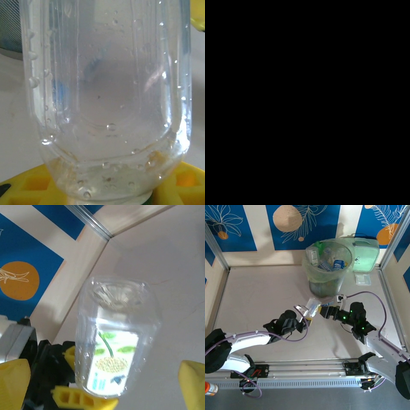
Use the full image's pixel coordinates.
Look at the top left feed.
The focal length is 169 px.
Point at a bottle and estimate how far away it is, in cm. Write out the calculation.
Pixel: (107, 85)
Edges: (28, 102), (191, 100)
Apparent size = √((191 - 28)² + (102 - 100)²) = 163 px
Real size ≈ 25.1 cm
Distance = focal length · real size / apparent size = 169 · 25.1 / 163 = 26.0 cm
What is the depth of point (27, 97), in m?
0.24
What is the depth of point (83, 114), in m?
0.24
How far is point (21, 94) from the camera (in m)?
0.25
